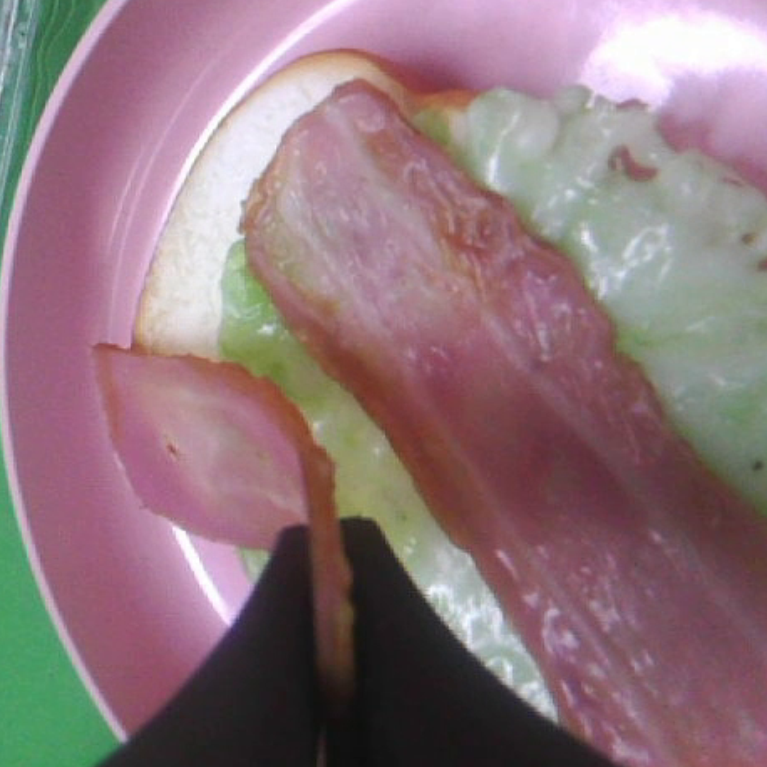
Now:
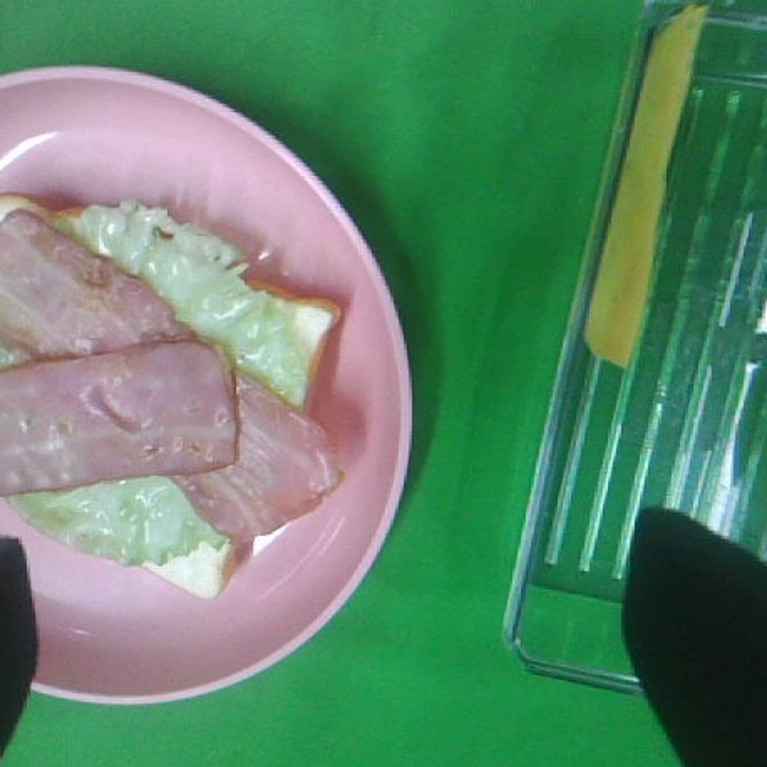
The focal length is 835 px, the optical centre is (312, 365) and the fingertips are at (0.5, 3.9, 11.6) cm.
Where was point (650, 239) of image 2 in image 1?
out of view
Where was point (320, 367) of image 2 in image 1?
out of view
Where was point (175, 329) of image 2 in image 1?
[609, 369]
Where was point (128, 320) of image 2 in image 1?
[513, 328]
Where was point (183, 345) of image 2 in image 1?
[608, 420]
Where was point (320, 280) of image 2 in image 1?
out of view
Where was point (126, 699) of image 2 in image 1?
out of view
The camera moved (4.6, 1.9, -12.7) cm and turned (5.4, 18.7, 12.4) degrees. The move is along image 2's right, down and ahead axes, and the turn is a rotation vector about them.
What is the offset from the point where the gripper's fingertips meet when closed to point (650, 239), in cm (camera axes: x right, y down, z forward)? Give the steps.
Match in image 1: out of view, so can't triangulate
Depth by eye ≈ 20.5 cm
Right of the camera = (x − centre x) × depth ÷ focal length = (650 − 312) × 20.5 ÷ 835 = 8.3 cm
Down from the camera = (y − centre y) × depth ÷ focal length = (239 − 365) × 20.5 ÷ 835 = -3.1 cm
From the fingertips = (right, down, depth) − fingertips = (8.3, -3.1, 20.5) − (0.5, 3.9, 11.6) = (7.8, -7.0, 8.9) cm
Between the fingers? no
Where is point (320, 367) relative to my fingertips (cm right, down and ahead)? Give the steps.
Match in image 1: out of view, so can't triangulate
Depth by eye ≈ 28.4 cm
Right of the camera = (x − centre x) × depth ÷ focal length = (320 − 312) × 28.4 ÷ 835 = 0.3 cm
Down from the camera = (y − centre y) × depth ÷ focal length = (367 − 365) × 28.4 ÷ 835 = 0.1 cm
From the fingertips = (right, down, depth) − fingertips = (0.3, 0.1, 28.4) − (0.5, 3.9, 11.6) = (-0.2, -3.8, 16.8) cm
Between the fingers? no
